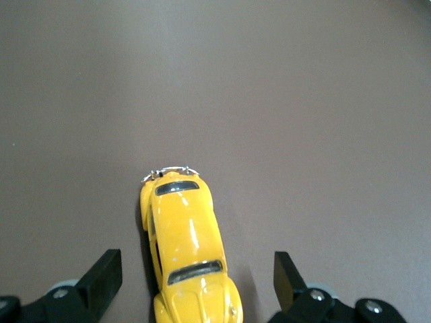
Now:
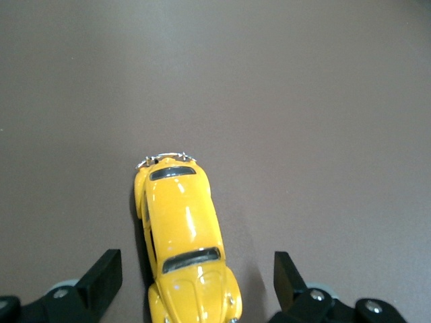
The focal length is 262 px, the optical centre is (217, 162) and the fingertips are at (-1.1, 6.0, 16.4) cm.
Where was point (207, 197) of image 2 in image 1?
[209, 210]
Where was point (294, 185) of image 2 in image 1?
[294, 196]
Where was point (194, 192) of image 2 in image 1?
[198, 206]
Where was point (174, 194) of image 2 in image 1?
[178, 208]
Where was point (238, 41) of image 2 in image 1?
[240, 54]
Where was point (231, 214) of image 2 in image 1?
[233, 225]
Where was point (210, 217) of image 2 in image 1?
[213, 231]
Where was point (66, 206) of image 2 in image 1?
[75, 218]
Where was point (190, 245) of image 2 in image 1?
[194, 258]
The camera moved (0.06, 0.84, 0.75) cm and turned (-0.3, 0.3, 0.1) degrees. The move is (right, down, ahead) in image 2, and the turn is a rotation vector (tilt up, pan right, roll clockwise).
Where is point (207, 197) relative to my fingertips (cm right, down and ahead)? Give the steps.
Same point in image 1: (209, 210)
Lens distortion: small
Without the rotation = (209, 210) rotated by (0.3, -0.3, -0.1) degrees = (208, 209)
Parallax in y = 209 - 197 = 12 px
Pixels from centre = 209 - 162 = 47 px
Depth = (focal length * move down - pixels from centre * move ahead) / parallax = (262 * 0.84 - 47 * 0.75) / 12 = (220.08 - 35.25) / 12 = 184.83 / 12 = 15.4 cm
Right of the camera = (x - centre x) * depth / focal length = (207 - 217) * 15.4 / 262 = -0.6 cm
Down from the camera = (y - centre y) * depth / focal length = (197 - 162) * 15.4 / 262 = 2.1 cm
From the fingertips = (right, down, depth) - fingertips = (-0.6, 2.1, 15.4) - (-1.1, 6.0, 16.4) = (0.5, -3.9, -1.0) cm
If I closed now, would that point be between the fingertips? no
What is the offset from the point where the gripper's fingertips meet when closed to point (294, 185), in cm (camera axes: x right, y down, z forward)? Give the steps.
Same point in image 1: (294, 196)
Lens distortion: small
Without the rotation = (294, 196) rotated by (0.3, -0.3, -0.1) degrees = (293, 194)
Parallax in y = 194 - 185 = 9 px, too small to triangulate
Depth ≈ 20.3 cm
Right of the camera = (x - centre x) * depth / focal length = (294 - 217) * 20.3 / 262 = 6.0 cm
Down from the camera = (y - centre y) * depth / focal length = (185 - 162) * 20.3 / 262 = 1.8 cm
From the fingertips = (right, down, depth) - fingertips = (6.0, 1.8, 20.3) - (-1.1, 6.0, 16.4) = (7.1, -4.2, 3.9) cm
If I closed now, would that point be between the fingertips? no
